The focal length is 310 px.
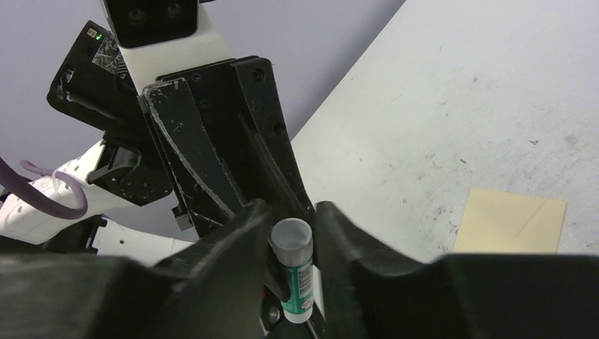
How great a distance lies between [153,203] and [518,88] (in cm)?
80.0

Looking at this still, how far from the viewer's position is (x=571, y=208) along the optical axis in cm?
36.4

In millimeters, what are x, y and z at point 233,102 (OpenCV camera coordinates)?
(-35, -37, 171)

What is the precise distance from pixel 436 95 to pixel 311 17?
0.34m

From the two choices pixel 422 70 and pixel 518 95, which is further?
pixel 422 70

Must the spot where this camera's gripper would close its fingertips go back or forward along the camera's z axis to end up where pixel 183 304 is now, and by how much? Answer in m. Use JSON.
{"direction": "back", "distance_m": 0.105}

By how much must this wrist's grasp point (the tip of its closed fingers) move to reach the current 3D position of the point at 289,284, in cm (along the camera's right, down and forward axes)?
(-0.1, 4.0, 0.5)

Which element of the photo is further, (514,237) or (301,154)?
(301,154)

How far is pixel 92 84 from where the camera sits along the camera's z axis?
0.22 m

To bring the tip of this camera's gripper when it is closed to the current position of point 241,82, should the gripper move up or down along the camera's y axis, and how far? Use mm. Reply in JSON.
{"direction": "up", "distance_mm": 65}

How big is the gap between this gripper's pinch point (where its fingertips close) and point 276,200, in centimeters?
1.7

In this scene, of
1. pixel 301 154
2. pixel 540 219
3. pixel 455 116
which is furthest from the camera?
pixel 301 154

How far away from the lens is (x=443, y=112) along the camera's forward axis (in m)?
0.54

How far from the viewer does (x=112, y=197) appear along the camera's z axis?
0.30m

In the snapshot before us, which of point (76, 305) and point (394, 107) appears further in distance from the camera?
point (394, 107)

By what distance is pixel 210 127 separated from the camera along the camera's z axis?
0.17 m

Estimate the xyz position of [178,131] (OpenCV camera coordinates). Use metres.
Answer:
(-0.060, -0.019, 0.154)

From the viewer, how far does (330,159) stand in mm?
679

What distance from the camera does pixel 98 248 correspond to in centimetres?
44.1

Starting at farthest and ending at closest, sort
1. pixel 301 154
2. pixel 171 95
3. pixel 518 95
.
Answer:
pixel 301 154 → pixel 518 95 → pixel 171 95

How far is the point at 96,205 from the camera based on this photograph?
0.32 metres

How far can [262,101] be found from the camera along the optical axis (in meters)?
0.17

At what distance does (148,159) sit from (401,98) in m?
0.51

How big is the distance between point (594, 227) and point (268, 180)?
1.311 feet

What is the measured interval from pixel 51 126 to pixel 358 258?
0.72m

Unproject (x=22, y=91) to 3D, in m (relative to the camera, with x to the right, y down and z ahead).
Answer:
(-0.497, -0.140, 0.548)

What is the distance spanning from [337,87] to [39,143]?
2.144 feet
